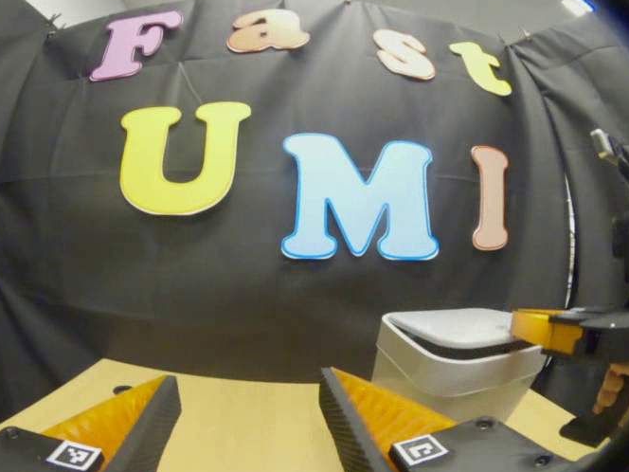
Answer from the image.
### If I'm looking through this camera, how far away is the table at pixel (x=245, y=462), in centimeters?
39 centimeters

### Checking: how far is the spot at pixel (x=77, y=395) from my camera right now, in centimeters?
45 centimeters

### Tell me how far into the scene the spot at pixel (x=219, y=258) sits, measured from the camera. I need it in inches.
29 inches

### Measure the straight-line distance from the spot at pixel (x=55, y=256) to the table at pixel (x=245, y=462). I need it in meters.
0.81 meters

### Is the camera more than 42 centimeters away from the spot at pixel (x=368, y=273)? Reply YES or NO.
YES

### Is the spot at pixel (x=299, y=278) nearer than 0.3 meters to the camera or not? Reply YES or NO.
NO

